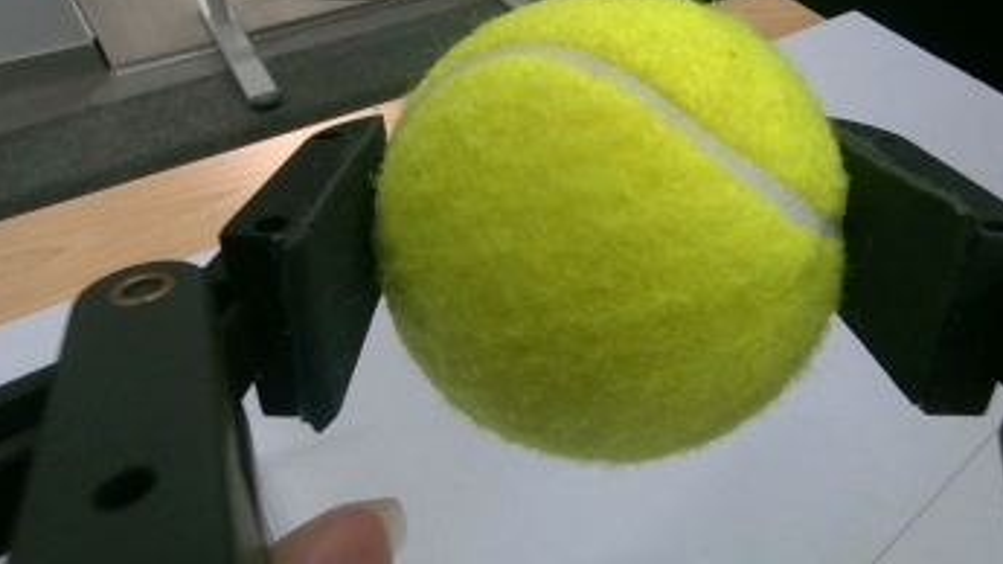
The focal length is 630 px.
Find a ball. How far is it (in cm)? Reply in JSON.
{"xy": [603, 222], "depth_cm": 7.8}
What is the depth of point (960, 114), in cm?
50.0
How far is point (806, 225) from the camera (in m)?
0.084
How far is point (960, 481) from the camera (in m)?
0.285
